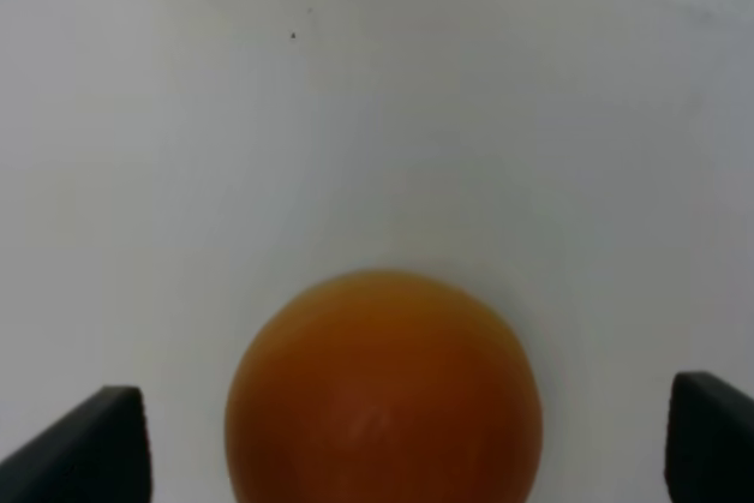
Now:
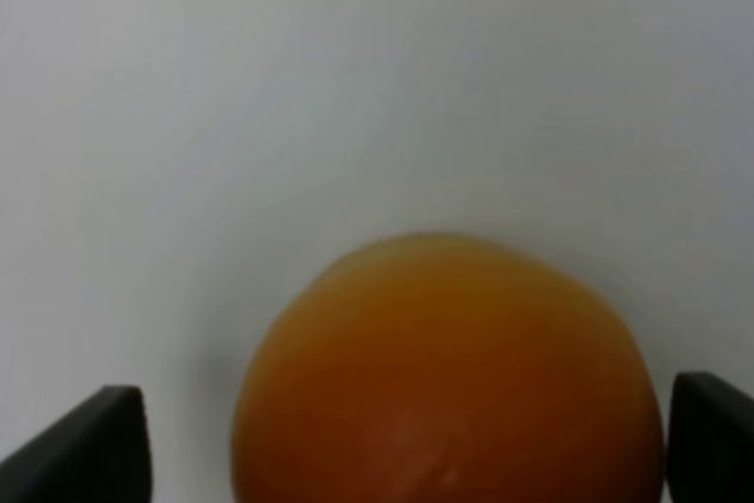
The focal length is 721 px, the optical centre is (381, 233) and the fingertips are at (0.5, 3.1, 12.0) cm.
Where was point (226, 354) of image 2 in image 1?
[217, 363]
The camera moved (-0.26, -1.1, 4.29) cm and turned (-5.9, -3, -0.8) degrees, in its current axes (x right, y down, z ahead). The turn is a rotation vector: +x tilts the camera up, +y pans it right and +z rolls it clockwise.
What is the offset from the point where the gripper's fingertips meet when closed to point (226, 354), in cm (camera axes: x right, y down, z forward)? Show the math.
Same point in image 1: (217, 363)
Lens distortion: small
Without the rotation = (217, 363) rotated by (5.9, 3, 0.8) degrees = (257, 285)
Disparity in y = 285 − 354 = -69 px
Pixels from centre = 285 − 233 = 52 px
Depth = (focal length × move down − pixels from centre × move ahead) / disparity = (721 × (-1.1) − 52 × 4.29) / (-69) = (-793.1 − 223.08) / (-69) = -1016.18 / (-69) = 14.7 cm
Right of the camera = (x − centre x) × depth / focal length = (226 − 381) × 14.7 / 721 = -3.2 cm
Down from the camera = (y − centre y) × depth / focal length = (354 − 233) × 14.7 / 721 = 2.5 cm
From the fingertips = (right, down, depth) − fingertips = (-3.2, 2.5, 14.7) − (0.5, 3.1, 12.0) = (-3.7, -0.6, 2.7) cm
Between the fingers? no
